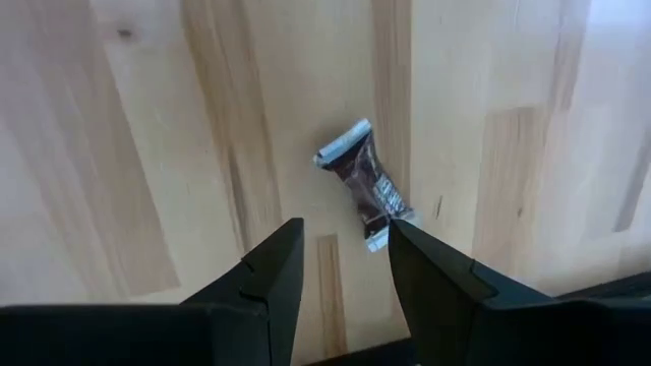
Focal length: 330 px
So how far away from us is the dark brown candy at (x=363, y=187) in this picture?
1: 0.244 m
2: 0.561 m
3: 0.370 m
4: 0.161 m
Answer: 4
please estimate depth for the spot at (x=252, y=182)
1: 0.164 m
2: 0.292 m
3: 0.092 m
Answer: 1
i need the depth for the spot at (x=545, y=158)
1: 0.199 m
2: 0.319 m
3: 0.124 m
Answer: 1
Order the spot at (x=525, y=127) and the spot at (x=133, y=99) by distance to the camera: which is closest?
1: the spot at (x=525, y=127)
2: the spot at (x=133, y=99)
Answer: 2
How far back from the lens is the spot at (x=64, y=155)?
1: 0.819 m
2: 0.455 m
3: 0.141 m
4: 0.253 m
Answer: 3
